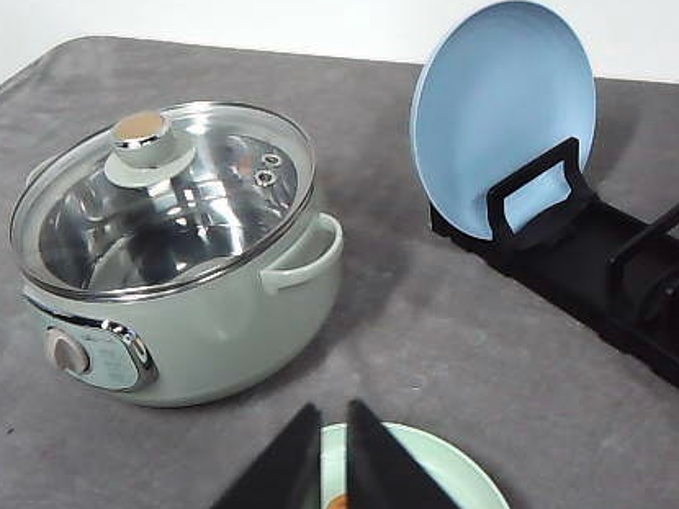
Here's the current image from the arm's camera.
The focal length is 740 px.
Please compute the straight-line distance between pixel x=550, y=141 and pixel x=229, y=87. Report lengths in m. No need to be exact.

My estimate is 0.46 metres.

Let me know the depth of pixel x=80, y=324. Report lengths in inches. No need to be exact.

Close to 20 inches.

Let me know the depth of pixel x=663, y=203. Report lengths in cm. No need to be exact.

Pixel x=663, y=203 sits about 68 centimetres away.

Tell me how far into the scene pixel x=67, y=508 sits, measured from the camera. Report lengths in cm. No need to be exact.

Roughly 53 centimetres from the viewpoint.

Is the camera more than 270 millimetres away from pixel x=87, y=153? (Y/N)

Y

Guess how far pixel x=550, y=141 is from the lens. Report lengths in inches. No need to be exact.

Its depth is about 27 inches.

